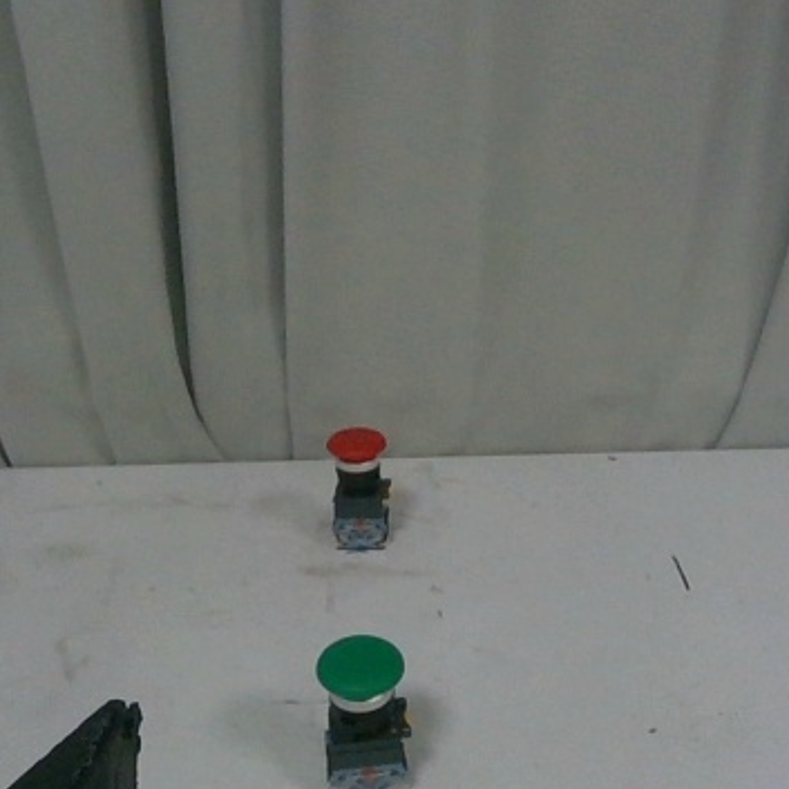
Prompt: Which is at a greater distance from the camera, the green button at (360, 667) or the red-capped button at (356, 443)? Answer in JSON.
Response: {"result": "red-capped button"}

Prompt: Jaw opening for the green button at (360, 667) in cm? Answer in JSON.
Response: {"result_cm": 3.6}

Prompt: Say how far the red-capped button at (356, 443) is from the green button at (360, 667). Answer in cm. Answer in JSON.
Response: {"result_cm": 21.8}

